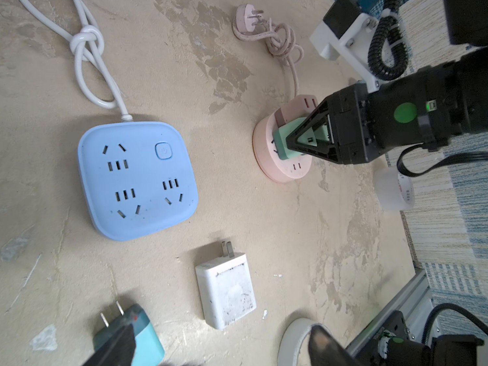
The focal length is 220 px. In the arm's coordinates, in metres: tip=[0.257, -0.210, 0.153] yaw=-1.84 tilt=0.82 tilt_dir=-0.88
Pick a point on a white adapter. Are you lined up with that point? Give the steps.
White adapter: at (225, 283)
Going straight down, the gripper lands at: (141, 265)
Error right in the picture ≈ 0.077 m
Error up in the picture ≈ -0.018 m
Picture right, in the arm's axes = (cos(yaw), sin(yaw)) = (cos(-1.84), sin(-1.84)) = (-0.266, -0.964)
Picture up, in the arm's axes = (-sin(yaw), cos(yaw)) = (0.964, -0.266)
Move = error right * picture right + error up * picture up = 0.077 * (-0.266, -0.964) + (-0.018) * (0.964, -0.266) = (-0.038, -0.069) m
New position = tip + move = (0.257, -0.210) + (-0.038, -0.069) = (0.219, -0.279) m
Distance to move = sqrt((-0.038)^2 + (-0.069)^2) = 0.079 m
Lined up (within 0.02 m)? 0.079 >= 0.02, so no
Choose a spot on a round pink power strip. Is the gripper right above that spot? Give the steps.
Round pink power strip: at (290, 169)
Going straight down, the gripper lands at: (141, 265)
Error right in the picture ≈ 0.195 m
Error up in the picture ≈ 0.110 m
Picture right, in the arm's axes = (cos(yaw), sin(yaw)) = (cos(-1.84), sin(-1.84)) = (-0.266, -0.964)
Picture up, in the arm's axes = (-sin(yaw), cos(yaw)) = (0.964, -0.266)
Move = error right * picture right + error up * picture up = 0.195 * (-0.266, -0.964) + 0.110 * (0.964, -0.266) = (0.054, -0.217) m
New position = tip + move = (0.257, -0.210) + (0.054, -0.217) = (0.311, -0.427) m
Distance to move = sqrt(0.054^2 + (-0.217)^2) = 0.224 m
Lined up (within 0.02 m)? 0.224 >= 0.02, so no
